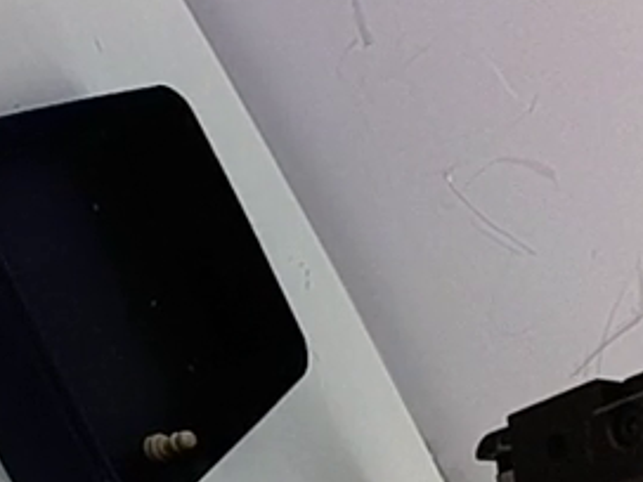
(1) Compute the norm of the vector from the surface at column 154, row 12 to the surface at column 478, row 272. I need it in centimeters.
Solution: 32.9
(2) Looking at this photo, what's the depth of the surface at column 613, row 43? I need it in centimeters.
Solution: 56.3
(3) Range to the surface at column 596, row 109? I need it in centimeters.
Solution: 58.4
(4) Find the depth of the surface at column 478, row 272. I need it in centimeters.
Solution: 65.7
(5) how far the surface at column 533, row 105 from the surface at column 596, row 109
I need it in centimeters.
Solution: 4.9
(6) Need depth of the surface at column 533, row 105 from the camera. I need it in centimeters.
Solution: 59.8
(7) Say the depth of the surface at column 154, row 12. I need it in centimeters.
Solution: 57.3
